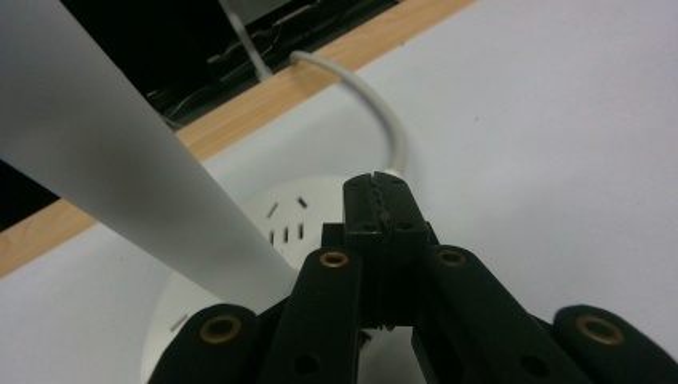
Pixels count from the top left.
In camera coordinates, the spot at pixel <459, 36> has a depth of 23.5cm.
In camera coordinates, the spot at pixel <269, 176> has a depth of 20.9cm.
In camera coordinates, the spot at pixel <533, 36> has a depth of 21.1cm.
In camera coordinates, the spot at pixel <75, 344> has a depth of 18.0cm.
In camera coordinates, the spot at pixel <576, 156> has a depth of 15.3cm.
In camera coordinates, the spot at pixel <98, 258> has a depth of 21.5cm.
